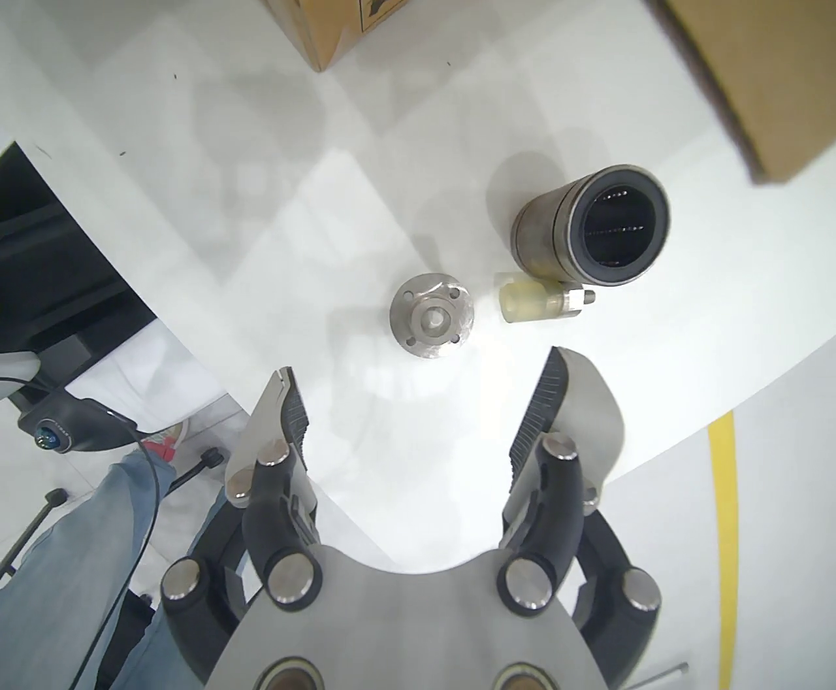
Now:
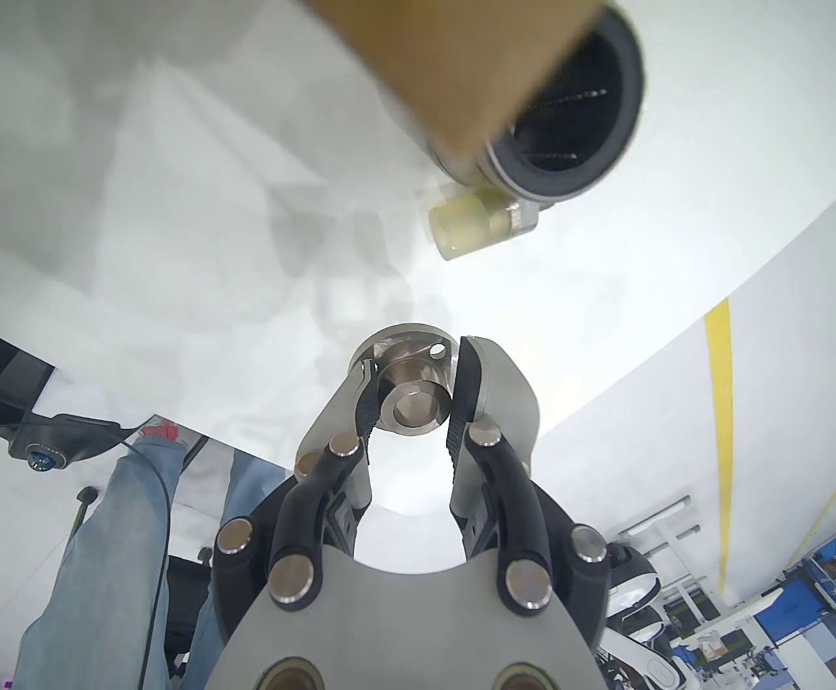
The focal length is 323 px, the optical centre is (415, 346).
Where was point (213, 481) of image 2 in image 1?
[185, 517]
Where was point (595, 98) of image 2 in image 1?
[635, 231]
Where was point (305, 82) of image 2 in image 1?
[441, 188]
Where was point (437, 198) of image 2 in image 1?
[509, 281]
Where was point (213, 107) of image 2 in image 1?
[377, 189]
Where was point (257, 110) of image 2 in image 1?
[404, 197]
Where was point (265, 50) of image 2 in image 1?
[422, 164]
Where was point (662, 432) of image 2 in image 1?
[666, 581]
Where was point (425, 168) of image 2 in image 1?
[505, 259]
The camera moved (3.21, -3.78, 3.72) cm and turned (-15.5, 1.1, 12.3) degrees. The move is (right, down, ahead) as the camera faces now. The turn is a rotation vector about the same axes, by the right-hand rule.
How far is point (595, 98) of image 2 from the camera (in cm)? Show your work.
In image 1: (635, 231)
Lens distortion: too large to triangulate
Depth by eye ~ 10.0 cm
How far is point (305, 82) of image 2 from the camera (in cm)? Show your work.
In image 1: (441, 188)
Lens distortion: too large to triangulate
Depth by eye ~ 12.8 cm
